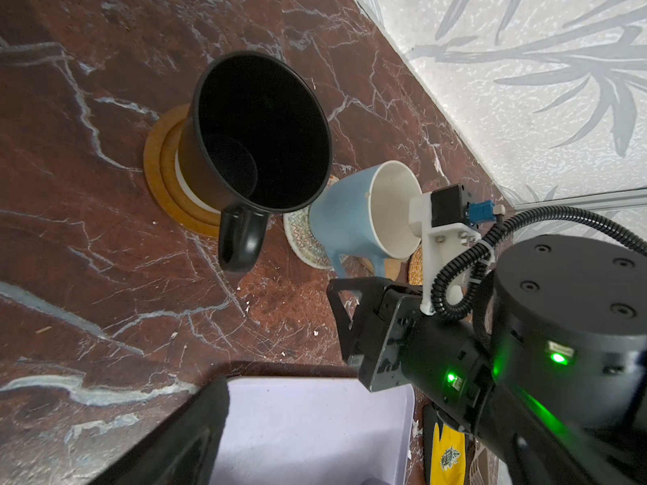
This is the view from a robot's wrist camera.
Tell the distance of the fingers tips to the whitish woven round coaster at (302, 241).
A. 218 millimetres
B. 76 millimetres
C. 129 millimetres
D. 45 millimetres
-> A
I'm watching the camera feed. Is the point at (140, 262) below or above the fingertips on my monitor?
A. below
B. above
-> B
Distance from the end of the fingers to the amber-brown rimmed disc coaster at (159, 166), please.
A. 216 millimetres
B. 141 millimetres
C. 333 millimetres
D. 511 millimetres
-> A
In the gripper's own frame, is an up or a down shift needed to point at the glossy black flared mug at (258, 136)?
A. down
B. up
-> B
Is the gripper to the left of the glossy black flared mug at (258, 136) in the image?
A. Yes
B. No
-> B
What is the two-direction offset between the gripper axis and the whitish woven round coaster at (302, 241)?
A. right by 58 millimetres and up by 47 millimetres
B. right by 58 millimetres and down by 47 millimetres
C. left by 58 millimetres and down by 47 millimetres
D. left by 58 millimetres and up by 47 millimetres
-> C
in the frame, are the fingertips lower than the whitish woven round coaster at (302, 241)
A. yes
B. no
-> A
